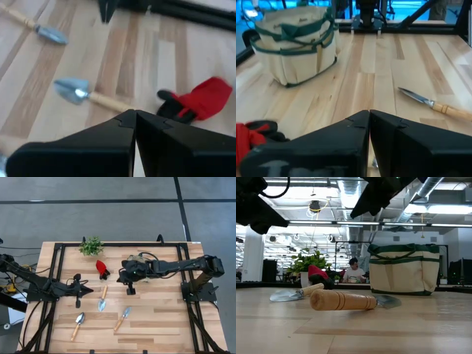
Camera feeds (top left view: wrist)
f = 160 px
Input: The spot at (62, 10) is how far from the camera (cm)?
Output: 42.3
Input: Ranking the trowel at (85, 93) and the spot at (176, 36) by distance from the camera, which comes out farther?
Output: spot at (176, 36)
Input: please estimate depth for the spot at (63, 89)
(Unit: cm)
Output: 31.5
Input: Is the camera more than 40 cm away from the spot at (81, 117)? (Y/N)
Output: N
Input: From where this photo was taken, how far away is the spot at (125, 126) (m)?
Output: 0.067
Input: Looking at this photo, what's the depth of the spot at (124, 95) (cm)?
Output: 32.9
